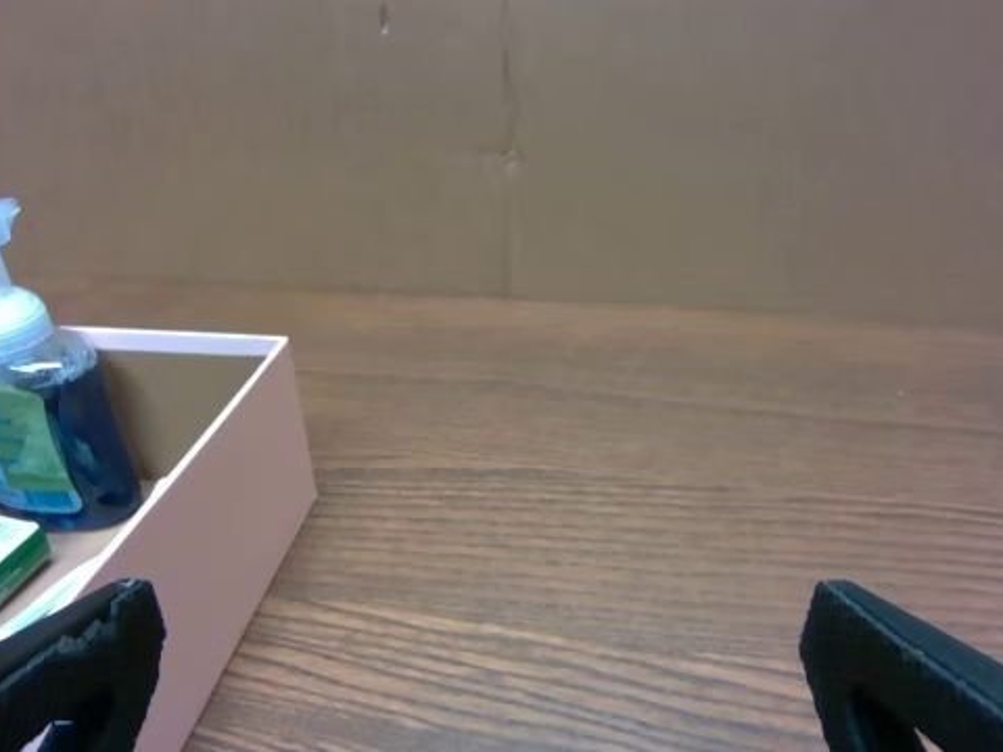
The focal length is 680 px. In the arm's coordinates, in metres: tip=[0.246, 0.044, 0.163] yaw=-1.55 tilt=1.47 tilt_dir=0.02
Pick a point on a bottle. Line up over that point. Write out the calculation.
Bottle: at (15, 372)
Where the gripper would land: below the picture
Gap right in the picture ≈ -0.224 m
Gap up in the picture ≈ 0.216 m
Picture right, in the arm's axes = (cos(yaw), sin(yaw)) = (cos(-1.55), sin(-1.55)) = (0.021, -1.000)
Picture up, in the arm's axes = (-sin(yaw), cos(yaw)) = (1.000, 0.021)
Move = gap right × picture right + gap up × picture up = -0.224 × (0.021, -1.000) + 0.216 × (1.000, 0.021) = (0.211, 0.229) m
New position = tip + move = (0.246, 0.044) + (0.211, 0.229) = (0.457, 0.273) m
Length of the move = √(0.211² + 0.229²) = 0.311 m
Already lined up (within 0.02 m)? 0.311 ≥ 0.02, so no
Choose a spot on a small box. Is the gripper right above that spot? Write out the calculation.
Small box: at (212, 479)
Where the gripper would land: below the picture
Gap right in the picture ≈ -0.108 m
Gap up in the picture ≈ 0.149 m
Picture right, in the arm's axes = (cos(yaw), sin(yaw)) = (cos(-1.55), sin(-1.55)) = (0.021, -1.000)
Picture up, in the arm's axes = (-sin(yaw), cos(yaw)) = (1.000, 0.021)
Move = gap right × picture right + gap up × picture up = -0.108 × (0.021, -1.000) + 0.149 × (1.000, 0.021) = (0.147, 0.111) m
New position = tip + move = (0.246, 0.044) + (0.147, 0.111) = (0.393, 0.155) m
Length of the move = √(0.147² + 0.111²) = 0.184 m
Lined up (within 0.02 m)? 0.184 ≥ 0.02, so no
